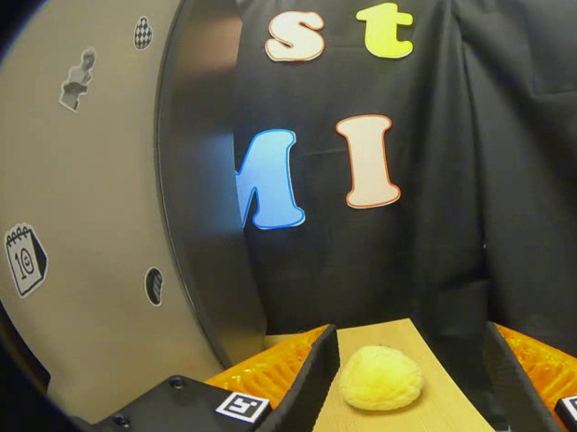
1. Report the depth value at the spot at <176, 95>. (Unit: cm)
34.1
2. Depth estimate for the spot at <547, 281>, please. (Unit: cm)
52.9
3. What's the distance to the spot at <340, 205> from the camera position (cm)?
85.5
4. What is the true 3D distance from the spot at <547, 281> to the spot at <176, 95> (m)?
0.897
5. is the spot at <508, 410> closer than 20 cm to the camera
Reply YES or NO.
YES.
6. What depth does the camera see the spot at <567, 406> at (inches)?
1.5
